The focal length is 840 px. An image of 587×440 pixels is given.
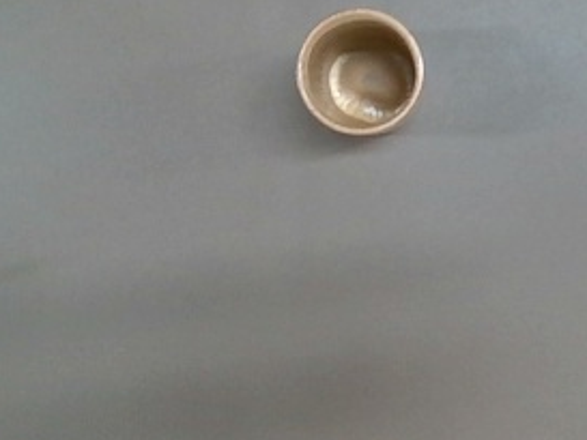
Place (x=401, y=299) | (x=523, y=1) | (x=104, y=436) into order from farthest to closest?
1. (x=104, y=436)
2. (x=401, y=299)
3. (x=523, y=1)

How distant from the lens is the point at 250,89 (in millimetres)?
679

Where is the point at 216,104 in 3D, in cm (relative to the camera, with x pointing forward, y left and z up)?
(68.6, 5.9, 9.3)

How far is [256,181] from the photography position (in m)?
0.687

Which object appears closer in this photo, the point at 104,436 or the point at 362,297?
the point at 362,297

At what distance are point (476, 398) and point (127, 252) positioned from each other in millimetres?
310

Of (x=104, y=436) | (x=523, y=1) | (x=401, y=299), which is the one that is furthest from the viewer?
(x=104, y=436)

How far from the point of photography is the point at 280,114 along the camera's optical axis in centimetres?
67.7

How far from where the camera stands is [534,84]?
0.639 metres

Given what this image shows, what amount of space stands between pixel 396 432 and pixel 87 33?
1.341ft

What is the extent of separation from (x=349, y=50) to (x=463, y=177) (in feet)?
0.445

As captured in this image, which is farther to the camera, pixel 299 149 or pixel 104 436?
pixel 104 436

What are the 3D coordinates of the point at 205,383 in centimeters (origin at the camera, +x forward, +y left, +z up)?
(71.5, 7.0, -13.6)

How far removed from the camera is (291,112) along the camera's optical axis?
67.6 cm

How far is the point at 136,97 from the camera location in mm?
697

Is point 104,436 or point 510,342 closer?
point 510,342

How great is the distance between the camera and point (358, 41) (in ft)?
1.997

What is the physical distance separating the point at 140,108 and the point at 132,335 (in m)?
0.187

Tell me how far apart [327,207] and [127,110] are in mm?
177

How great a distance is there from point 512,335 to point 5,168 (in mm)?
434

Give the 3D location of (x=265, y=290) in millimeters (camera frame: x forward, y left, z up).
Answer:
(697, 21, -58)

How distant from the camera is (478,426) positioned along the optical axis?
678mm

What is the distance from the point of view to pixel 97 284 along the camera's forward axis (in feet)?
2.364
